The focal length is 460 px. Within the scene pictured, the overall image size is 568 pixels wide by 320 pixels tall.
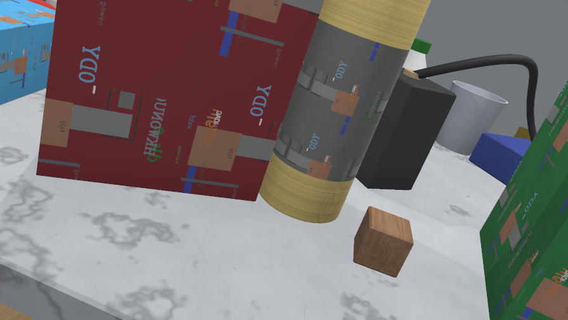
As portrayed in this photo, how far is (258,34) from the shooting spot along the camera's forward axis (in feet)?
1.024

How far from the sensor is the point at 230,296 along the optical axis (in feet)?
0.883

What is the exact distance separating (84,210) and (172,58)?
0.113m

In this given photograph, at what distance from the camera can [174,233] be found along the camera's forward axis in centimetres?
30.6

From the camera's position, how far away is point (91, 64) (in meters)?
0.291

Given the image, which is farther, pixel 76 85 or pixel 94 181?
pixel 94 181

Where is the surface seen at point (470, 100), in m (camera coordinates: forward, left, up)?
(0.672, -0.270, 0.087)

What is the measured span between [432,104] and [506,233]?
141 mm

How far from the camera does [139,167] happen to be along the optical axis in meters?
0.333

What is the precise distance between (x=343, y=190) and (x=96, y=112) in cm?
19.5

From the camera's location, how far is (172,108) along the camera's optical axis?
319 mm

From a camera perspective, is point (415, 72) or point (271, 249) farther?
point (415, 72)

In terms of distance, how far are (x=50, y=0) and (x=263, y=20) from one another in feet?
1.374

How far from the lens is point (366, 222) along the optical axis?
347 millimetres

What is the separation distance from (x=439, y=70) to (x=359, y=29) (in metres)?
0.169

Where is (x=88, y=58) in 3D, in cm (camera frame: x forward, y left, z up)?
(28.8, 12.2, 6.3)

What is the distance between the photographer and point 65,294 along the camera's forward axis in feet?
0.775

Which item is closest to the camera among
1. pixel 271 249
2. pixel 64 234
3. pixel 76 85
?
pixel 64 234

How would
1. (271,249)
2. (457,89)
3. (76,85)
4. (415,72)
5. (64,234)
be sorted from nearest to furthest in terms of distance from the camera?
(64,234)
(76,85)
(271,249)
(415,72)
(457,89)

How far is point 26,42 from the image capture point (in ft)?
1.282

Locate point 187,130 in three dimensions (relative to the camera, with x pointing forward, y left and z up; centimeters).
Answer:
(33.0, 6.9, 2.1)

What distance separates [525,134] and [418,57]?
236.7 cm
